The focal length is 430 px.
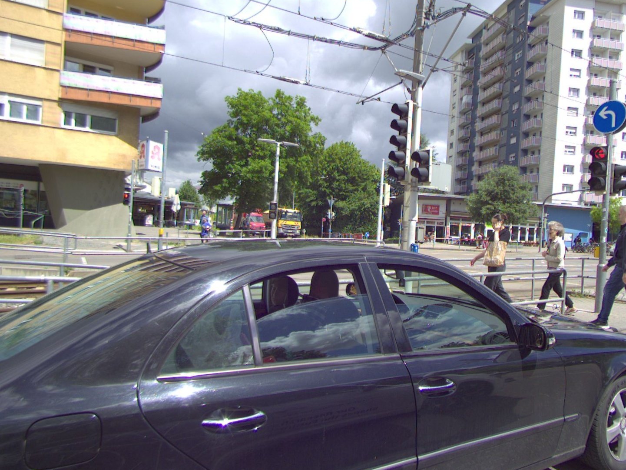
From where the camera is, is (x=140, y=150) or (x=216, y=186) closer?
(x=140, y=150)

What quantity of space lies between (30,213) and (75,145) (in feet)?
19.2

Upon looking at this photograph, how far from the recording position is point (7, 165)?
82.6 ft

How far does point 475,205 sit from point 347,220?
58.9 feet

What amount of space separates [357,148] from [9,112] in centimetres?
4961

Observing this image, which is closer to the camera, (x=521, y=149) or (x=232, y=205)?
(x=232, y=205)

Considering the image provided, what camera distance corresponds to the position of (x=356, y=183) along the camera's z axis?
63829 mm

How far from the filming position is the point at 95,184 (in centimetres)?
2438

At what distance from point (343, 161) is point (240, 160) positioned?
36611 mm

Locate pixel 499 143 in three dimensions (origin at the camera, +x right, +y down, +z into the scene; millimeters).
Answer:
(33109, -15495, 73694)

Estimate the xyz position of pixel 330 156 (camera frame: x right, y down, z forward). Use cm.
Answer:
(278, -1132, 6407)

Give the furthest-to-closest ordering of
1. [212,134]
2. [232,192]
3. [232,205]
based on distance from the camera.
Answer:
1. [232,192]
2. [232,205]
3. [212,134]

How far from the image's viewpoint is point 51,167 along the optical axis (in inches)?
927

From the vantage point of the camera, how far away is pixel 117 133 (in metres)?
23.6

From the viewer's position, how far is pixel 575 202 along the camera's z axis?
5709 cm

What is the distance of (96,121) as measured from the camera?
94.5 ft

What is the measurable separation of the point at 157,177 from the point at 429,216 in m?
48.8

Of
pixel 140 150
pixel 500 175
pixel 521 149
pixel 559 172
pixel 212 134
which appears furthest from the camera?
pixel 521 149

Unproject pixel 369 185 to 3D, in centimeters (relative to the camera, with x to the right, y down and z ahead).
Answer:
(807, -660, 5972)

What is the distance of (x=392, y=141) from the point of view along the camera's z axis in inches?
296

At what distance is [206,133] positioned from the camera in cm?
2960

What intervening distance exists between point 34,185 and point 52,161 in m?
3.19

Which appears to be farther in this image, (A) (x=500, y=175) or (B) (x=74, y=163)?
(A) (x=500, y=175)
